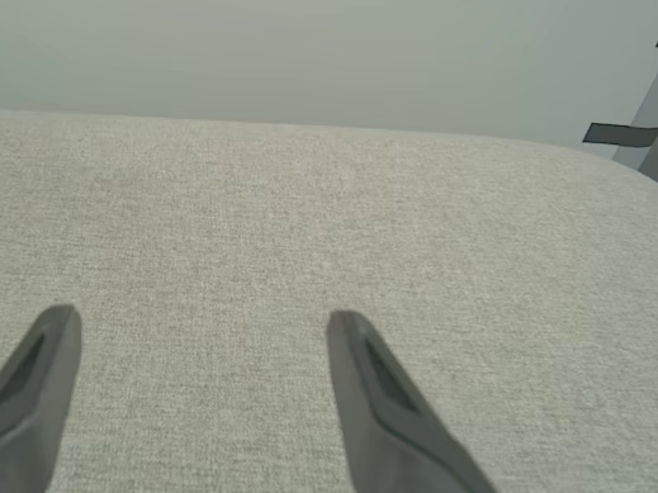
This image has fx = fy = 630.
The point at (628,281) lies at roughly 314 mm from the camera.
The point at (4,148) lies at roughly 305 mm from the camera.
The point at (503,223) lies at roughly 332 mm from the camera.
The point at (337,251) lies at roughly 280 mm from the camera.
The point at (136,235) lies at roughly 259 mm from the camera.
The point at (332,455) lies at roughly 193 mm from the camera.
